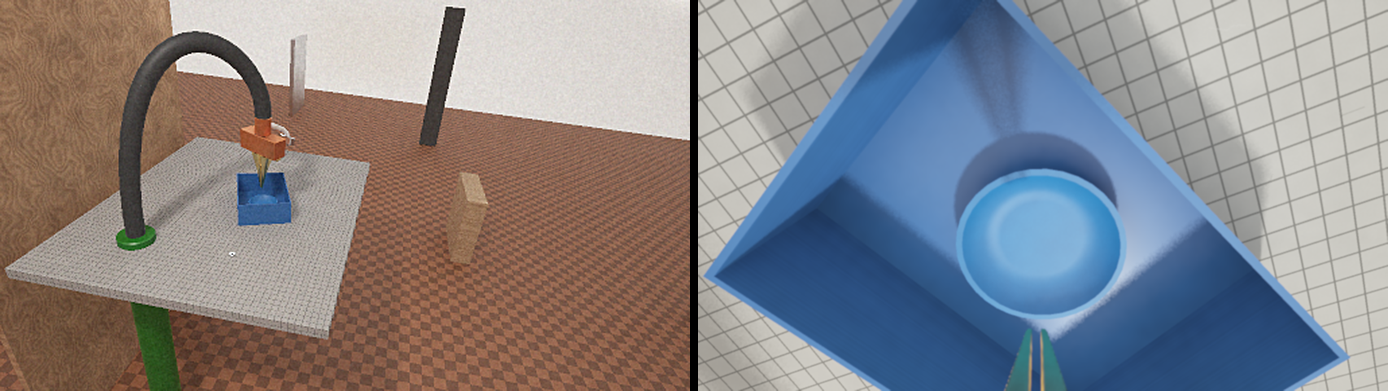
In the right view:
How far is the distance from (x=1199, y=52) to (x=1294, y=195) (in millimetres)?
91

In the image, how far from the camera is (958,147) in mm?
181

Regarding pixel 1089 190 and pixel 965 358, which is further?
pixel 965 358

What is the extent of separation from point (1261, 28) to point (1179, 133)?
0.055 meters

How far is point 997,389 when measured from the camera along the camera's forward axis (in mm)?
199

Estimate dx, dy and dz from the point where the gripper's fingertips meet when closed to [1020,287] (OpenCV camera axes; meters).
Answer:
(-0.010, -0.002, 0.063)

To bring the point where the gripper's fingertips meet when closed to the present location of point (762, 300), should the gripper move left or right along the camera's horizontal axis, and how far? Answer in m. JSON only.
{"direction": "left", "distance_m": 0.107}

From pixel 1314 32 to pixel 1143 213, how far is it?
0.109 m

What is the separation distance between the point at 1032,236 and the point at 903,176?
0.240ft

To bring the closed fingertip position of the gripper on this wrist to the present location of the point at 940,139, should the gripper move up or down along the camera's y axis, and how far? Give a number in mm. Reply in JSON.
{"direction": "up", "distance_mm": 80}

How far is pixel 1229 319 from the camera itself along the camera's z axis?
0.627ft

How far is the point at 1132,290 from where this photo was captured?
209 millimetres

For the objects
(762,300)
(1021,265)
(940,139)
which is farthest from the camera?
(1021,265)

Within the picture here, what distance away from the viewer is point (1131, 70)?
0.169 m

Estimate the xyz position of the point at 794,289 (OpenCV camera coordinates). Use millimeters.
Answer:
(-105, 40, 155)

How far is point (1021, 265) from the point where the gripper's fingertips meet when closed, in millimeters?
63

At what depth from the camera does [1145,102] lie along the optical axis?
17.4 centimetres

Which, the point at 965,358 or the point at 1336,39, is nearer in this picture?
the point at 1336,39

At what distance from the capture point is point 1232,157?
0.598 ft

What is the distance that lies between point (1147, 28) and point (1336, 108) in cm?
9.8

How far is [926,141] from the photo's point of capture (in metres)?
0.180

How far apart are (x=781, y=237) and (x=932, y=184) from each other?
0.234 feet

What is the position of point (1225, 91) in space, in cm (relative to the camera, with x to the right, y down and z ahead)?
(8.5, -4.9, 17.1)

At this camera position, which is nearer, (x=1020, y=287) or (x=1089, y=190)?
(x=1089, y=190)

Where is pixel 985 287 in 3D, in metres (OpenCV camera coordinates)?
(-0.031, 0.049, 0.194)

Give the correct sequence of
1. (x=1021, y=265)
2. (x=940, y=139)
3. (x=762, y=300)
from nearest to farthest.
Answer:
1. (x=762, y=300)
2. (x=940, y=139)
3. (x=1021, y=265)

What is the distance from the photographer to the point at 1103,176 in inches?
7.26
